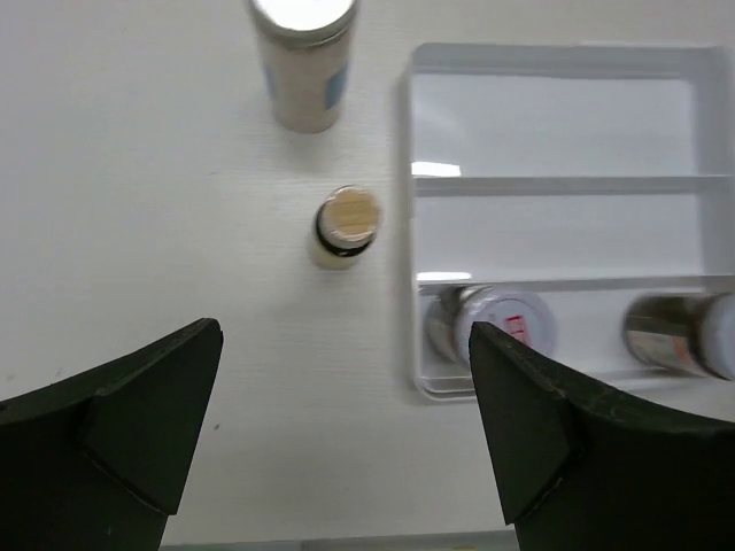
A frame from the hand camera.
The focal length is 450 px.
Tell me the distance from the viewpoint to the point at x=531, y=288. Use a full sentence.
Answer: The z-distance from the camera to the point at x=531, y=288 is 37.4 cm.
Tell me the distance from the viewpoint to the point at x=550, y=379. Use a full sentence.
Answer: The z-distance from the camera to the point at x=550, y=379 is 9.3 cm.
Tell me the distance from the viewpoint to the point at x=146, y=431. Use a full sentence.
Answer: The z-distance from the camera to the point at x=146, y=431 is 10.1 cm.
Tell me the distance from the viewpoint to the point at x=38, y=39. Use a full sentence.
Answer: The z-distance from the camera to the point at x=38, y=39 is 34.1 cm.
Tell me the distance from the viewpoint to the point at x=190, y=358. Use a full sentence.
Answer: The z-distance from the camera to the point at x=190, y=358 is 12.5 cm.
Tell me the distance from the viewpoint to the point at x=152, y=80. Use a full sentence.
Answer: The z-distance from the camera to the point at x=152, y=80 is 35.0 cm.
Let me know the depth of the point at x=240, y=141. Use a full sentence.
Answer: The camera's distance to the point at x=240, y=141 comes out to 35.6 cm.
